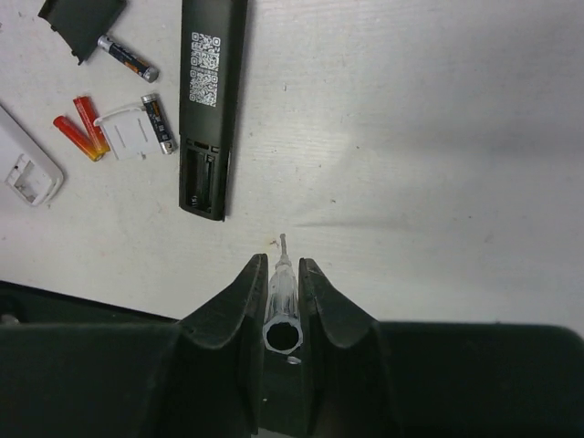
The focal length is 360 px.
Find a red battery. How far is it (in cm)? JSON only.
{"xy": [84, 104], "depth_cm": 26.6}
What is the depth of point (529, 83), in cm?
18.2
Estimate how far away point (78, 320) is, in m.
0.417
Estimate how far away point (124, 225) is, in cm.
32.1
